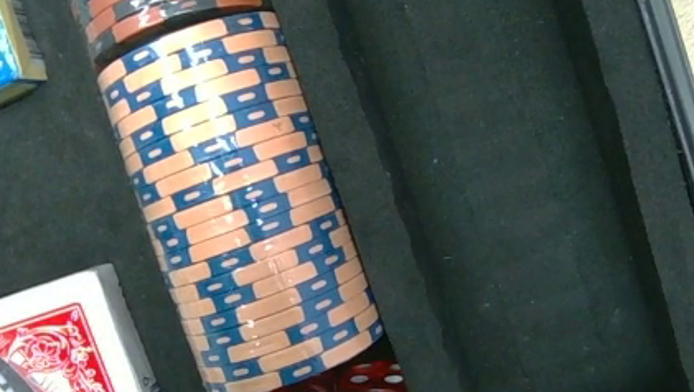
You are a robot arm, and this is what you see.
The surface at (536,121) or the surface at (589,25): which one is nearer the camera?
surface at (589,25)

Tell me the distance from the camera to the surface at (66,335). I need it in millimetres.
151

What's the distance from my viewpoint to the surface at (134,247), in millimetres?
152

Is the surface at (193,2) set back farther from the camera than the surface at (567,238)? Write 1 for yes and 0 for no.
0

